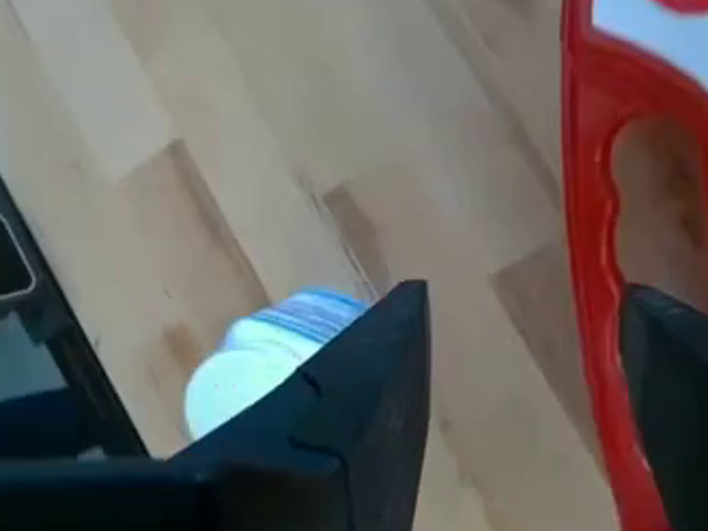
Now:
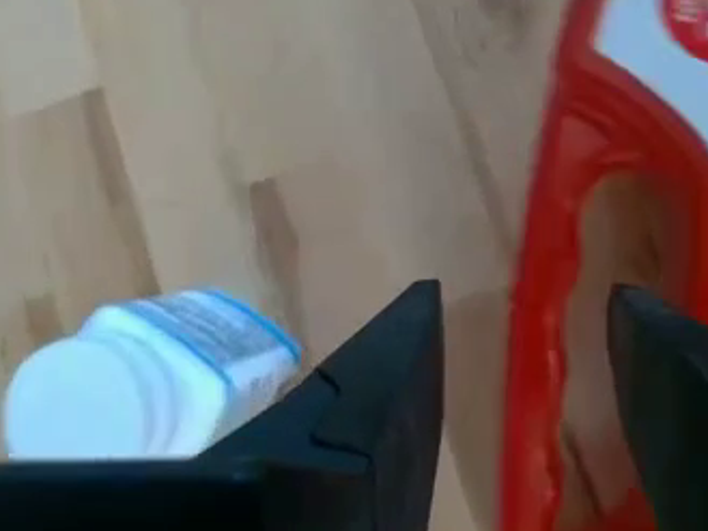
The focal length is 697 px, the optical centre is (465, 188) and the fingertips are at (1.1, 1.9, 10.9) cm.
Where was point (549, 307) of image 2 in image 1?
[601, 243]
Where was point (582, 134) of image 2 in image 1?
[596, 98]
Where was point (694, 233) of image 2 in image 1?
[707, 160]
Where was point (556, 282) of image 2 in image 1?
[602, 222]
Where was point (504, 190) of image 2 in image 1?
[544, 151]
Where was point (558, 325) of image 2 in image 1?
[611, 258]
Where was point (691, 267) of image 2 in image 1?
out of view
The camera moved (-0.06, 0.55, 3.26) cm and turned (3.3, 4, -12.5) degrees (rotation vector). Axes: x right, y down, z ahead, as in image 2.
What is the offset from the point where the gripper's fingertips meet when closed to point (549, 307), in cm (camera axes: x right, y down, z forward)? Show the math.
Same point in image 1: (601, 243)
Lens distortion: small
Corrected for the turn = (601, 243) rotated by (-3.3, -4, 12.5) degrees = (533, 305)
Disparity in x = 533 - 549 = -16 px
Pixels from centre = 533 - 465 = 68 px
Depth = (focal length · move right - pixels from centre · move ahead) / disparity = (697 · (-0.06) - 68 · 3.26) / (-16) = (-41.82 - 221.68) / (-16) = -263.5 / (-16) = 16.5 cm
Right of the camera = (x - centre x) · depth / focal length = (549 - 465) · 16.5 / 697 = 2.0 cm
Down from the camera = (y - centre y) · depth / focal length = (307 - 188) · 16.5 / 697 = 2.8 cm
From the fingertips = (right, down, depth) - fingertips = (2.0, 2.8, 16.5) - (1.1, 1.9, 10.9) = (0.9, 0.9, 5.6) cm
Would closing now pinch that exact spot? no
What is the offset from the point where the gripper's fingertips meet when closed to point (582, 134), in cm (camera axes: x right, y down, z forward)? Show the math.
Same point in image 1: (596, 98)
Lens distortion: small
Corrected for the turn = (596, 98) rotated by (-3.3, -4, 12.5) degrees = (558, 164)
Disparity in y = 164 - 134 = 30 px
Pixels from centre = 164 - 188 = -24 px
Depth = (focal length · move down - pixels from centre · move ahead) / disparity = (697 · 0.55 - (-24) · 3.26) / 30 = (383.35 - (-78.24)) / 30 = 461.59 / 30 = 15.4 cm
Right of the camera = (x - centre x) · depth / focal length = (582 - 465) · 15.4 / 697 = 2.6 cm
Down from the camera = (y - centre y) · depth / focal length = (134 - 188) · 15.4 / 697 = -1.2 cm
From the fingertips = (right, down, depth) - fingertips = (2.6, -1.2, 15.4) - (1.1, 1.9, 10.9) = (1.5, -3.1, 4.5) cm
Would closing now pinch that exact spot? no
